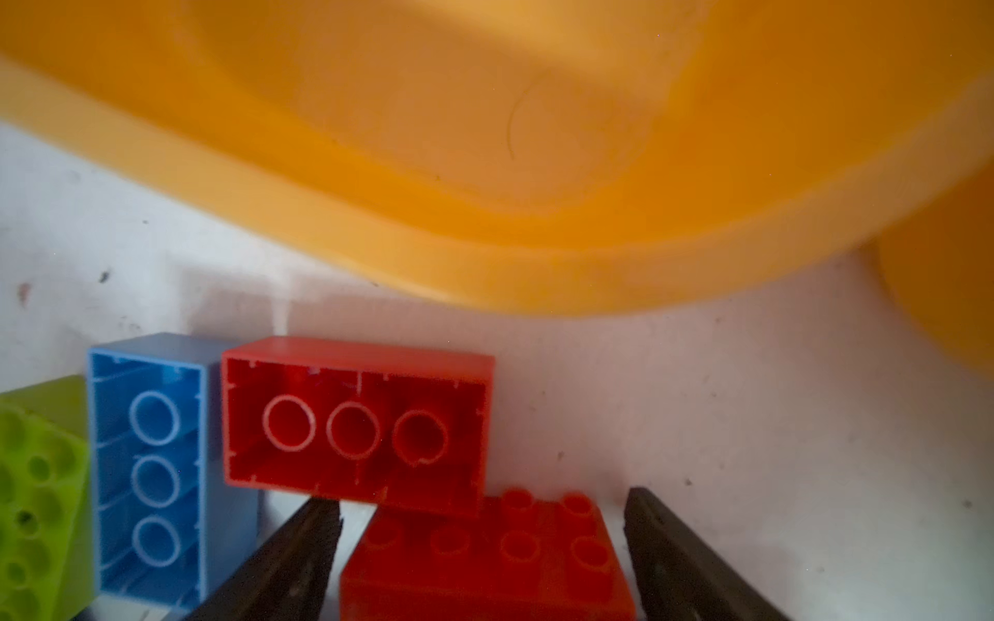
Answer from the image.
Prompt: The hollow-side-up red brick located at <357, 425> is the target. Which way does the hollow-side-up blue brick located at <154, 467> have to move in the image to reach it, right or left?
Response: Right.

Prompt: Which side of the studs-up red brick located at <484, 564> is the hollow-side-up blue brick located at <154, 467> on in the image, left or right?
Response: Left.

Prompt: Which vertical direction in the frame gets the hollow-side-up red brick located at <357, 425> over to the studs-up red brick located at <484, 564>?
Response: Down.

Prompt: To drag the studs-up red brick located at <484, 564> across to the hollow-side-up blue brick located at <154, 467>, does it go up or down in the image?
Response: Up.

